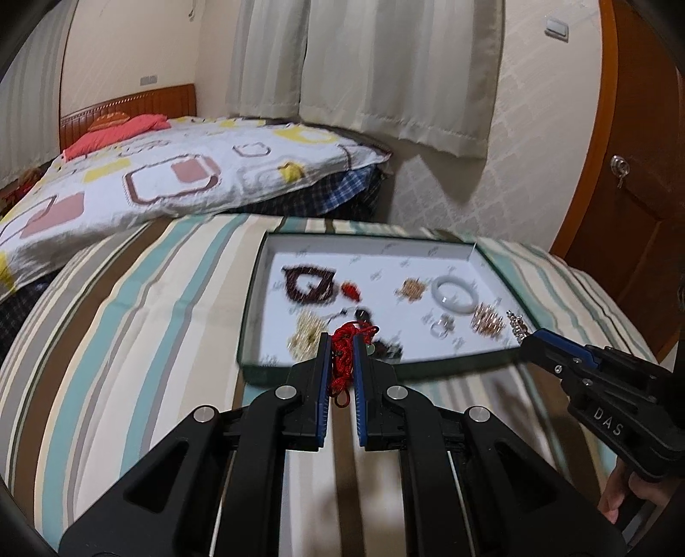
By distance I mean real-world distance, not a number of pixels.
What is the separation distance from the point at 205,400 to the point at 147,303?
15.1 centimetres

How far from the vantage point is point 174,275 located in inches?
11.67

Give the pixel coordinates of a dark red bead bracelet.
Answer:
(309, 286)

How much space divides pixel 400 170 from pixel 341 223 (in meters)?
0.629

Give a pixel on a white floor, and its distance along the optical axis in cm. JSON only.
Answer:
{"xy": [382, 291], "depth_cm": 32.4}

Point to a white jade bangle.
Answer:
(455, 292)

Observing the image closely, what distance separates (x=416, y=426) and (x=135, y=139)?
183.2 centimetres

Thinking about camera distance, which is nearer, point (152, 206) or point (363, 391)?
point (363, 391)

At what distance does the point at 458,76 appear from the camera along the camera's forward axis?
1.892 ft

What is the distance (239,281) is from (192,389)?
0.496ft

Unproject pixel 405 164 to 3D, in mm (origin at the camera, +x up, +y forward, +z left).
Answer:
(442, 955, -244)

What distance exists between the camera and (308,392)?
0.256 ft

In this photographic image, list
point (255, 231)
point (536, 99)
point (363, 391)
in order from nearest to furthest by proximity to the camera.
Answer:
1. point (363, 391)
2. point (255, 231)
3. point (536, 99)

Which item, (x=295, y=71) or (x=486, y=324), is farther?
(x=295, y=71)

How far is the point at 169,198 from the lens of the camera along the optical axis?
1.570 ft

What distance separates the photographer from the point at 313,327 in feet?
0.795

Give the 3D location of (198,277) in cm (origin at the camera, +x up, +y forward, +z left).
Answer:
(-0.2, 29.9, 18.4)

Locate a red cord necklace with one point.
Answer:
(343,364)

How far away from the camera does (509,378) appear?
9.14 inches

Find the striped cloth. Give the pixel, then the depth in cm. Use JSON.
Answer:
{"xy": [129, 343], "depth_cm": 20.3}

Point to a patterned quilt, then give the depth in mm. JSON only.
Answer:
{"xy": [171, 180], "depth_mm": 518}

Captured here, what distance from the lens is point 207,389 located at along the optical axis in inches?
7.52

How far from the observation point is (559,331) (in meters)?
0.294
